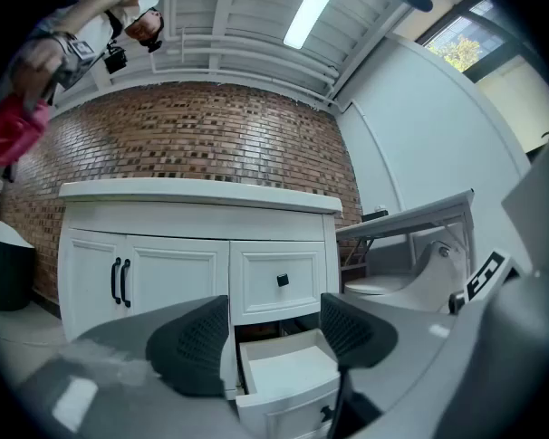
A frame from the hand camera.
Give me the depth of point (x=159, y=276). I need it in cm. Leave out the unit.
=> 27
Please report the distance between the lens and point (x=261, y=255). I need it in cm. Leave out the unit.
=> 35
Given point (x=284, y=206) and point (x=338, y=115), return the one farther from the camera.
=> point (x=338, y=115)
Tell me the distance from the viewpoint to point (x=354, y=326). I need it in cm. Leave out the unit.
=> 5
